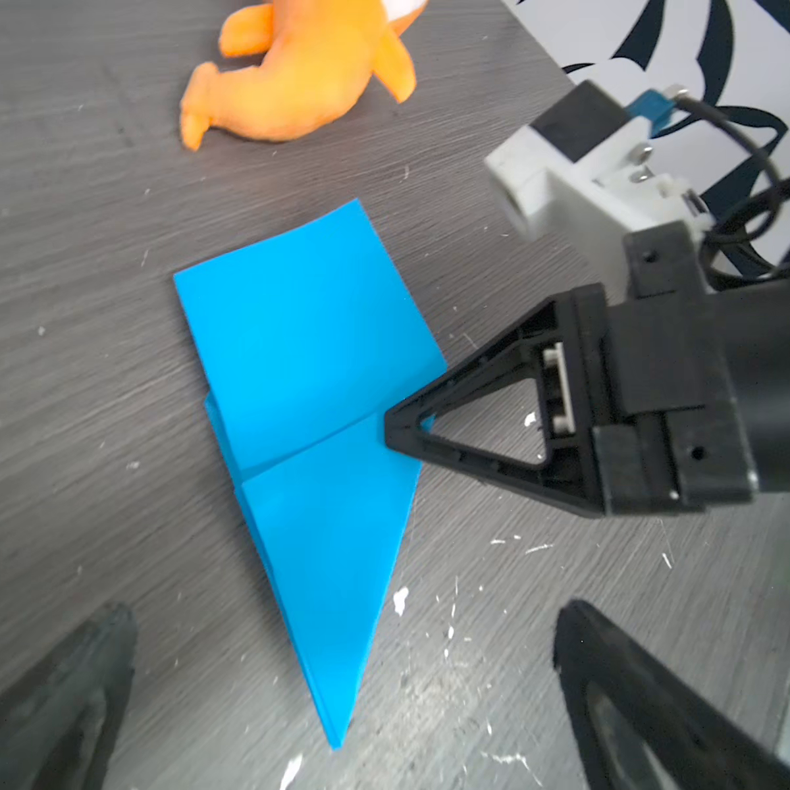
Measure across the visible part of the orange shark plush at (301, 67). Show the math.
Actual size ≈ 14.7 cm
Endpoints: (190, 79), (411, 57)
Size in pixels = √((411 - 190)² + (79 - 57)²) = 222 px
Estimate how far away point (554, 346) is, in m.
0.15
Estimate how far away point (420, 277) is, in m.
0.29
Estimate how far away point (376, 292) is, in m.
0.22
